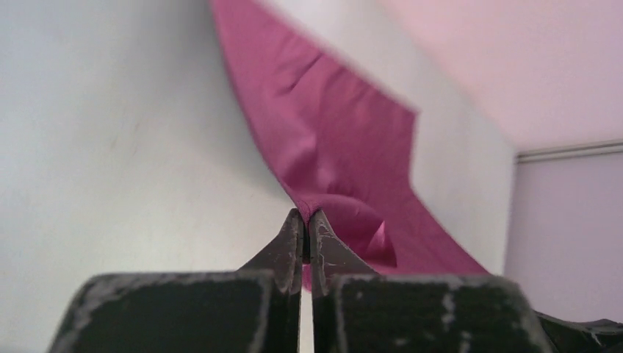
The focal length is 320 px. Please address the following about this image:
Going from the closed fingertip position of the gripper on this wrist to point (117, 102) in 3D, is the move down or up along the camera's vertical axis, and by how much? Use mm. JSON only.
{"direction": "up", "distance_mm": 105}

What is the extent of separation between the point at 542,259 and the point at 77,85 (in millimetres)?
1032

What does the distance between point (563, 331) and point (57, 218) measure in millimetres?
577

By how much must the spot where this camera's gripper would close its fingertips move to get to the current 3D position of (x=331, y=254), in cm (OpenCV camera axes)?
(0.7, 0.4, -6.1)

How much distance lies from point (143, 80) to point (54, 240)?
0.200 meters

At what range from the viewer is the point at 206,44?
17.00 inches

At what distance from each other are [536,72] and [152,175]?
2.474ft

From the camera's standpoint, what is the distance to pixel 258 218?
17.72 inches

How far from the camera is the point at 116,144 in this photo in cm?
35.5

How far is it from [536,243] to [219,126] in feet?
2.885

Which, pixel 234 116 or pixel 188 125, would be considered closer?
pixel 188 125

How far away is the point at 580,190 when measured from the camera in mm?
821

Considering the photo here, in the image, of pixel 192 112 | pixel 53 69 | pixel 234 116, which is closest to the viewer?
pixel 53 69

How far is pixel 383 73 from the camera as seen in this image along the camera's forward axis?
0.649m

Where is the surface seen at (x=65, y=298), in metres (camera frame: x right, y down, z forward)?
(-0.250, 0.121, 0.316)

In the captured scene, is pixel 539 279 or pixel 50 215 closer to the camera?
pixel 50 215

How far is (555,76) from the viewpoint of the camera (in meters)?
0.655

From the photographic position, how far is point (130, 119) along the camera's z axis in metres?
0.367

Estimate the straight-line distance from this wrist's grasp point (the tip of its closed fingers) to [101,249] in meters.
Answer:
0.300

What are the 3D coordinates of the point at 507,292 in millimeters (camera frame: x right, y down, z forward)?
(21, 12, 33)

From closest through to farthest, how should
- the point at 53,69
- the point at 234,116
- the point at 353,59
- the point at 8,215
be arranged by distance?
1. the point at 8,215
2. the point at 53,69
3. the point at 234,116
4. the point at 353,59

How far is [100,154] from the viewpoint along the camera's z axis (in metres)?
0.346

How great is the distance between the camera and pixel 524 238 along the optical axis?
87.3cm

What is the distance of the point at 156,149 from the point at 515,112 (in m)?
0.823

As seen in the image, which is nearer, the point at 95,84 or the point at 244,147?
the point at 95,84

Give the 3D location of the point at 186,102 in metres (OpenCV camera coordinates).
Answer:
(-0.164, -0.097, 0.407)

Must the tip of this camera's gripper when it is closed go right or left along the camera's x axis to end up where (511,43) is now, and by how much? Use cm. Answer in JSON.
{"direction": "right", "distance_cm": 38.9}
